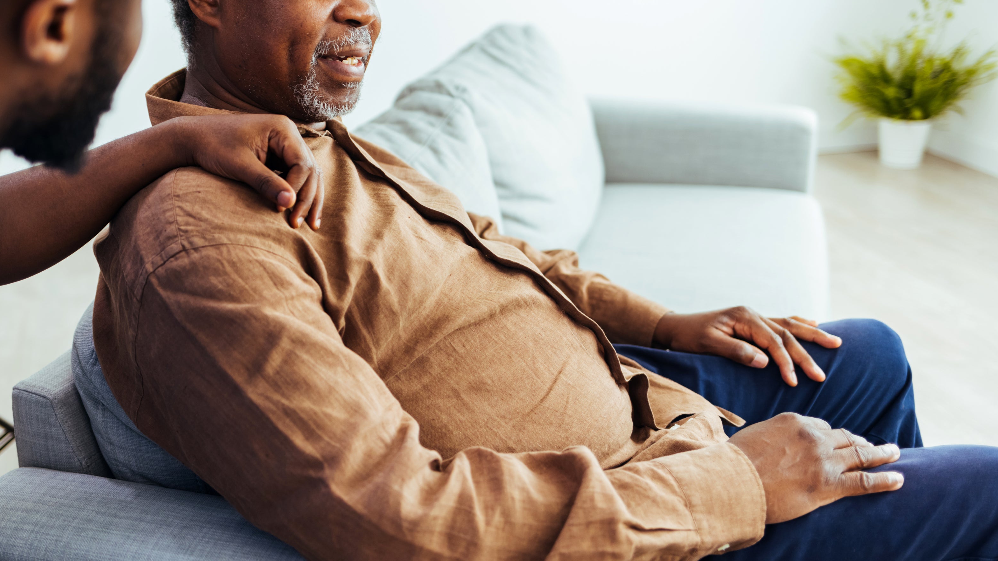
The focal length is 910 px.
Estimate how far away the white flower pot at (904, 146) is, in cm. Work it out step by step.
Opposite edges: (877, 130), (930, 130)
True size ≈ 22.9 cm
Size in the image = 930 - 877 = 53 px
Distance from the camera = focal length * true size / size in the image = 910 * 22.9 / 53 = 393.2 cm
